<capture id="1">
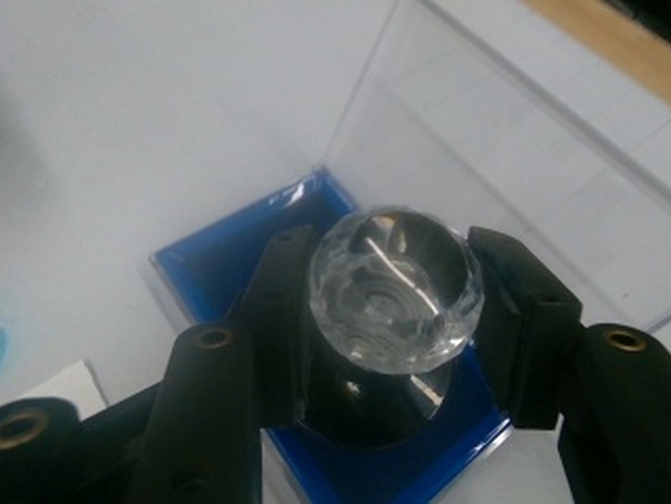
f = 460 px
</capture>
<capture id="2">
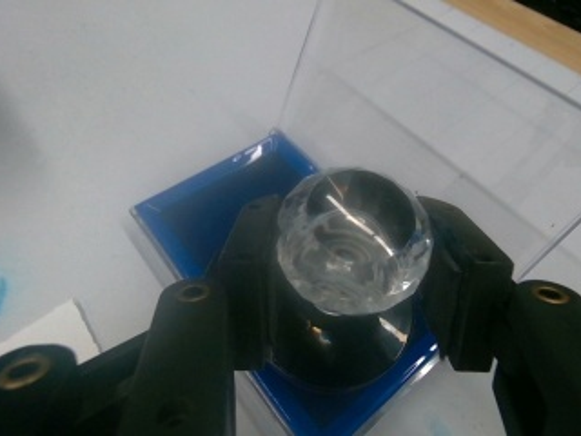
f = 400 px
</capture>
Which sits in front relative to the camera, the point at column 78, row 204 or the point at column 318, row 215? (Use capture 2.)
the point at column 318, row 215
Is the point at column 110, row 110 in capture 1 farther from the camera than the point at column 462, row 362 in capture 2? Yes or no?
yes
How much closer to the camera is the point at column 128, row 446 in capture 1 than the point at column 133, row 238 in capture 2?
13.0 cm
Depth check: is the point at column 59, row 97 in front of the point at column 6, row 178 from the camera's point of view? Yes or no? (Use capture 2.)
no
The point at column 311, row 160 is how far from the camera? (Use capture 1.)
23.6 cm
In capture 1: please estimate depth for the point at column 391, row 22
30.0 cm
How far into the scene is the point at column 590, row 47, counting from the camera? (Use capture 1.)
33.0 cm
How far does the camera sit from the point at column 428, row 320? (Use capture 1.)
8.6 cm
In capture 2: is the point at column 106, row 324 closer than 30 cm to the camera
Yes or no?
yes
